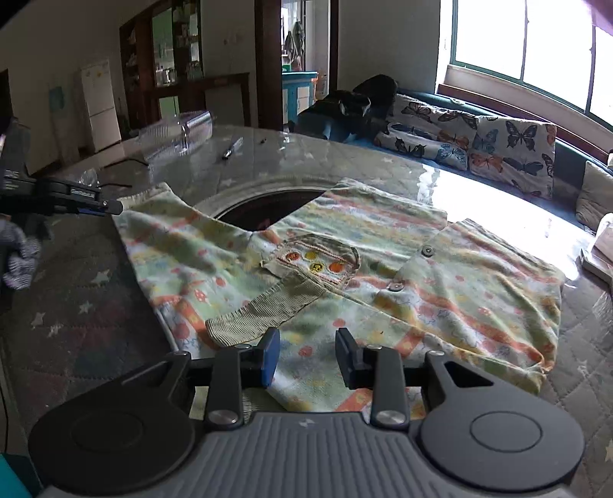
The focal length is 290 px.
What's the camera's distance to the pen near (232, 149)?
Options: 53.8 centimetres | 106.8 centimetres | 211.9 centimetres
53.8 centimetres
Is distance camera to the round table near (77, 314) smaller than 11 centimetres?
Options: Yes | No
No
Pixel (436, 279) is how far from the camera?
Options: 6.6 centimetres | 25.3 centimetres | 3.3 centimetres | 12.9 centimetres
25.3 centimetres
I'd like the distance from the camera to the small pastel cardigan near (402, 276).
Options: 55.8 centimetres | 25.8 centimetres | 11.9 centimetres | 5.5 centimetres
25.8 centimetres
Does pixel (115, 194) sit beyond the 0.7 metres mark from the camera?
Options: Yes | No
No
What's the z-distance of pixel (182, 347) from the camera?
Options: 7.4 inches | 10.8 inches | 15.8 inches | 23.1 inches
7.4 inches
